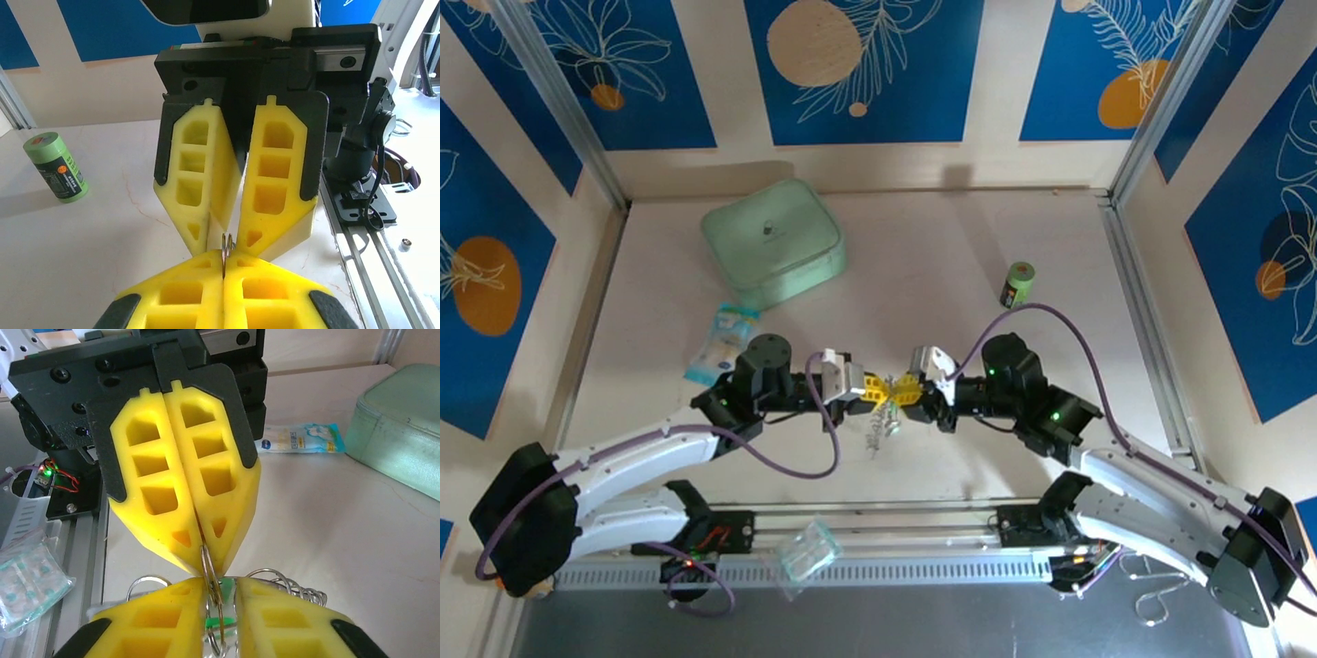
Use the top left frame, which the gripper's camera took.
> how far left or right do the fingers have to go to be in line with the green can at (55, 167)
Approximately 24.7 centimeters to the left.
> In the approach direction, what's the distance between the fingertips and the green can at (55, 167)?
Estimated 28.5 centimeters.
